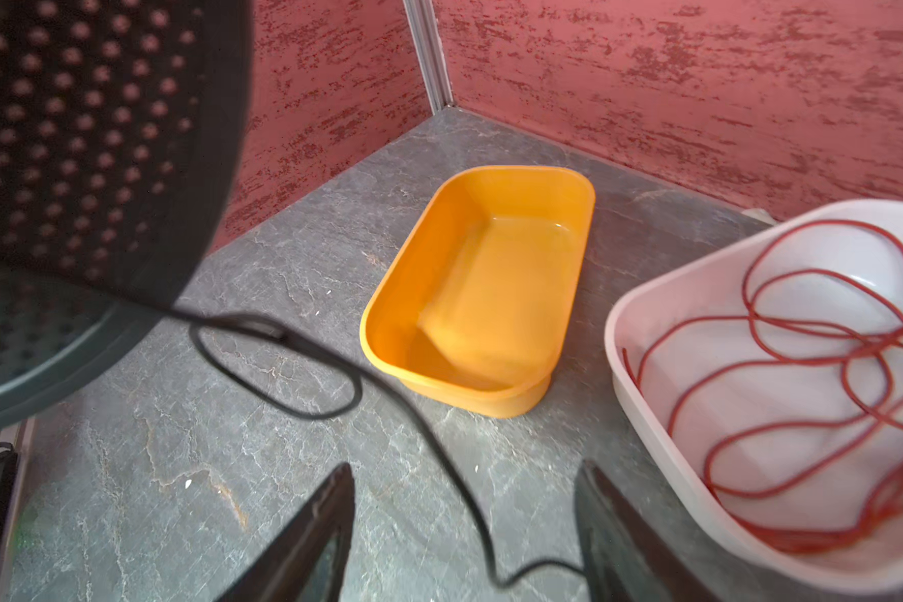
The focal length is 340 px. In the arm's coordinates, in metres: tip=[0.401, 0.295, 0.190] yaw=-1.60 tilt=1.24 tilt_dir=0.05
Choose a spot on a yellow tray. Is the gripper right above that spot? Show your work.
Yellow tray: at (466, 317)
Where the gripper would land: (517, 571)
Error right in the image ≈ -0.026 m
Error up in the image ≈ 0.190 m
Image right, in the arm's axes = (cos(yaw), sin(yaw)) = (cos(-1.60), sin(-1.60)) = (-0.029, -1.000)
Image up, in the arm's axes = (-sin(yaw), cos(yaw)) = (1.000, -0.029)
Move = error right × image right + error up × image up = -0.026 × (-0.029, -1.000) + 0.190 × (1.000, -0.029) = (0.191, 0.020) m
Target = tip + move = (0.401, 0.295) + (0.191, 0.020) = (0.592, 0.315) m
Length of the move = √(0.191² + 0.020²) = 0.192 m
Lined up (within 0.02 m)? 0.192 ≥ 0.02, so no
